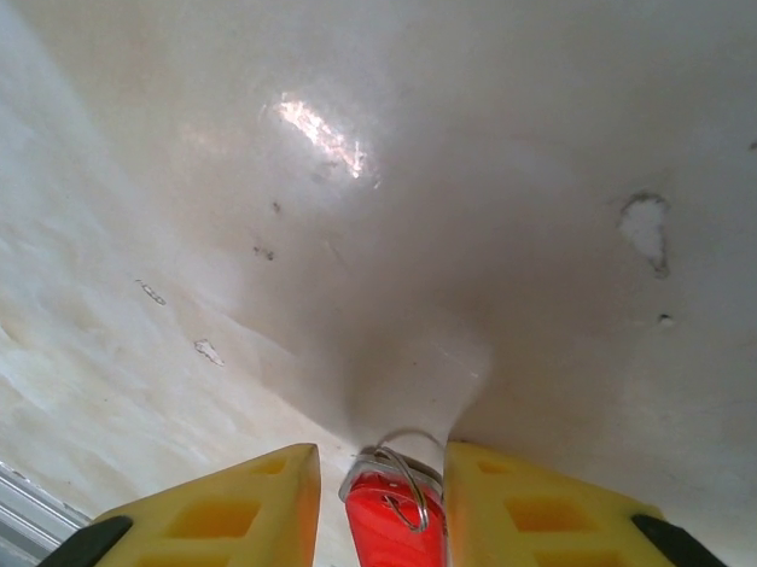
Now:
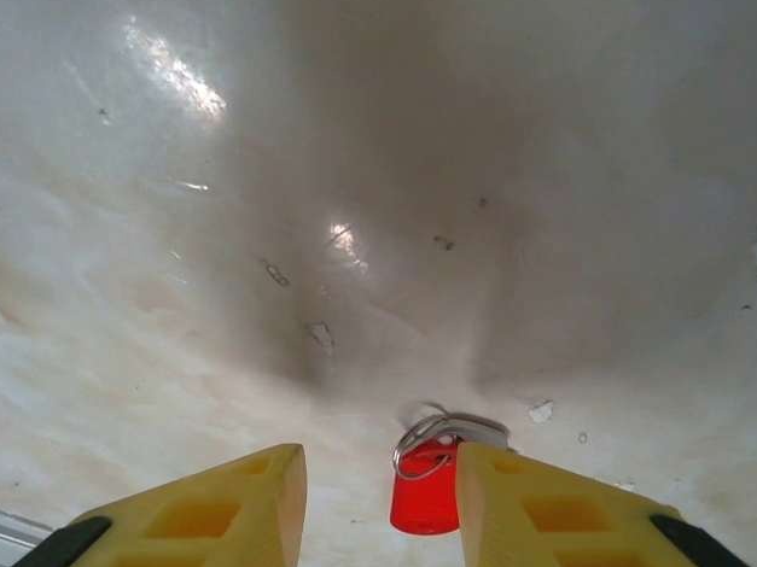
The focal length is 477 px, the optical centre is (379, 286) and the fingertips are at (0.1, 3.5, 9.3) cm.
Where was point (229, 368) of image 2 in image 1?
[158, 384]
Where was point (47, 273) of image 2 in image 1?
[16, 298]
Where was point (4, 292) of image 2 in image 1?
[0, 313]
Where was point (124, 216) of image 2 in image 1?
[40, 248]
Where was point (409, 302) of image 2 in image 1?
[264, 317]
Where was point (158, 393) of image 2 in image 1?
[121, 407]
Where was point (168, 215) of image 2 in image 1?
[64, 245]
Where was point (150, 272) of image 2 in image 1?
[73, 295]
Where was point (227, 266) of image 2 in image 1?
[116, 287]
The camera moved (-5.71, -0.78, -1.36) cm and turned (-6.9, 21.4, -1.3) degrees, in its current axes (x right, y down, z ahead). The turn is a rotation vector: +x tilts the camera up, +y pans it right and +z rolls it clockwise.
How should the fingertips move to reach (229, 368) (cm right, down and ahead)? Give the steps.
In image 1: (158, 384)
Lens distortion: small
Without the rotation = (158, 384) rotated by (6.9, -21.4, 1.3) degrees = (-113, 337)
Shift in x = -113 - 229 = -342 px
Pixels from centre = -113 - 379 = -492 px
Depth = (focal length * move right - pixels from centre * move ahead) / shift = (477 * (-5.71) - (-492) * (-1.36)) / (-342) = (-2723.67 - 669.12) / (-342) = -3392.79 / (-342) = 9.9 cm
Right of the camera = (x - centre x) * depth / focal length = (229 - 379) * 9.9 / 477 = -3.1 cm
Down from the camera = (y - centre y) * depth / focal length = (368 - 286) * 9.9 / 477 = 1.7 cm
Offset = (right, down, depth) - fingertips = (-3.1, 1.7, 9.9) - (0.1, 3.5, 9.3) = (-3.2, -1.8, 0.6) cm
If I closed now, would that point be between the fingertips? maybe
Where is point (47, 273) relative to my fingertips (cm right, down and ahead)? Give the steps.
In image 1: (16, 298)
Lens distortion: small
Without the rotation = (16, 298) rotated by (6.9, -21.4, 1.3) degrees = (-409, 215)
Shift in x = -409 - 47 = -456 px
Pixels from centre = -409 - 379 = -788 px
Depth = (focal length * move right - pixels from centre * move ahead) / shift = (477 * (-5.71) - (-788) * (-1.36)) / (-456) = (-2723.67 - 1071.68) / (-456) = -3795.35 / (-456) = 8.3 cm
Right of the camera = (x - centre x) * depth / focal length = (47 - 379) * 8.3 / 477 = -5.8 cm
Down from the camera = (y - centre y) * depth / focal length = (273 - 286) * 8.3 / 477 = -0.2 cm
Offset = (right, down, depth) - fingertips = (-5.8, -0.2, 8.3) - (0.1, 3.5, 9.3) = (-5.9, -3.7, -1.0) cm
If I closed now, would that point be between the fingertips? no
